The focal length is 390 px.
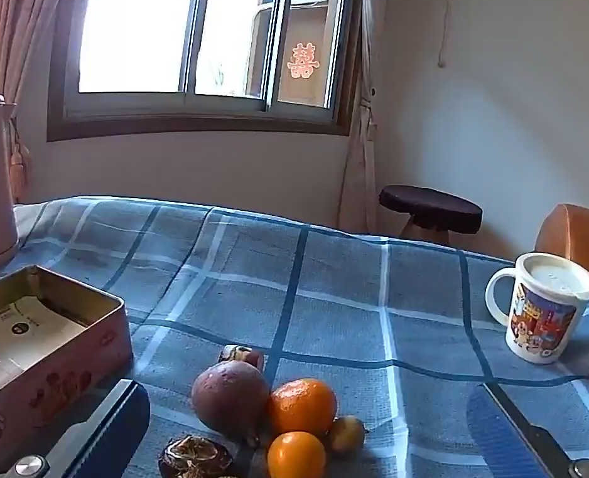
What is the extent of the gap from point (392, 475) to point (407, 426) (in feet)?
0.147

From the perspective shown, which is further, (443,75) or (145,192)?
(443,75)

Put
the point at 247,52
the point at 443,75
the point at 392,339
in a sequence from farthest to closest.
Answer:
1. the point at 443,75
2. the point at 247,52
3. the point at 392,339

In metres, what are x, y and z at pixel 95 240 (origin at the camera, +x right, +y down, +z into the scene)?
(-0.263, -0.002, 0.463)

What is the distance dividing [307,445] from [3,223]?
485 millimetres

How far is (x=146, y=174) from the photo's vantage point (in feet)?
4.539

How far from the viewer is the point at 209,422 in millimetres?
219

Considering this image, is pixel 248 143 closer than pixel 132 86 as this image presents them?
No

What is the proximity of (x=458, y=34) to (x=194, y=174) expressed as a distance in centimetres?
189.9

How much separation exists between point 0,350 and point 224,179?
1508 millimetres

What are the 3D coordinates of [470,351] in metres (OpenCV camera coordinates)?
(0.183, 0.114, 0.358)

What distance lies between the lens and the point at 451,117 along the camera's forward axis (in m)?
2.277

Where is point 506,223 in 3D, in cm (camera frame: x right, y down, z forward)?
(134.1, -12.5, 218.8)

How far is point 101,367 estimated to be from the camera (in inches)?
10.17

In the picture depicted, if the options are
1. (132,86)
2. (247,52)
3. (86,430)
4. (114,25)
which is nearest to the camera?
(86,430)

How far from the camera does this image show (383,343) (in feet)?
1.153

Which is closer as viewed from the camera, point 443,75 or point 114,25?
point 114,25

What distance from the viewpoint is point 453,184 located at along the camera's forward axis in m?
2.361

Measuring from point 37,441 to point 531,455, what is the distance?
0.269 metres

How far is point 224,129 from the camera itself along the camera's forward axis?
5.346 ft

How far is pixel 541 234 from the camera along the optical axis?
5.146 feet

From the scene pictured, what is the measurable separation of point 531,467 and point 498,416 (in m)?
0.022

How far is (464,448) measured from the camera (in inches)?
9.06
